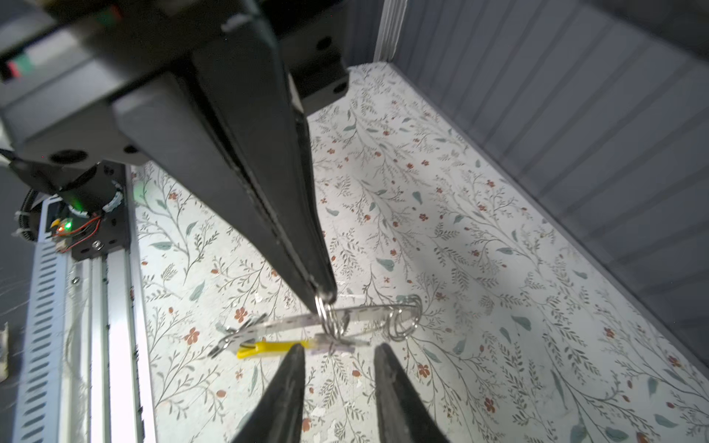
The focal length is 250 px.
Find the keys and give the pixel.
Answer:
(264, 326)

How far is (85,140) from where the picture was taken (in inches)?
2.78

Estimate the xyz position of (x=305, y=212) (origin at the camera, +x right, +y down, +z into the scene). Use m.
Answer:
(-0.011, -0.001, 0.077)

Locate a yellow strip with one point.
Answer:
[268, 350]

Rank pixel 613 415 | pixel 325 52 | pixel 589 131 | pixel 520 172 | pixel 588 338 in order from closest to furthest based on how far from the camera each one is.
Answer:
1. pixel 325 52
2. pixel 613 415
3. pixel 588 338
4. pixel 589 131
5. pixel 520 172

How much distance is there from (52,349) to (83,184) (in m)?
0.206

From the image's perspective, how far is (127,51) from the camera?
6.0cm

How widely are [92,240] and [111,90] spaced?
0.459 m

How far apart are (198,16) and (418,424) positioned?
10.7cm

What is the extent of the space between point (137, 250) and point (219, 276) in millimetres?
139

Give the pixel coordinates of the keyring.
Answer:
(330, 318)

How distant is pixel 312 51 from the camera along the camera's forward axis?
0.314 ft

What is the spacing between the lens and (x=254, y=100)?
2.57 inches

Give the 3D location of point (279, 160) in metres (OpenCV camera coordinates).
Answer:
(-0.018, -0.015, 0.071)

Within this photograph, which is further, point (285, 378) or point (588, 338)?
point (588, 338)

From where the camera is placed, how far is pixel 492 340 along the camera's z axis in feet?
1.217

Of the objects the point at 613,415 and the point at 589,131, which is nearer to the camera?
the point at 613,415

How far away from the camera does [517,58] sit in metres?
0.506

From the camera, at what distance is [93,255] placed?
1.219ft

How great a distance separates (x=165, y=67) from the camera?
61 mm
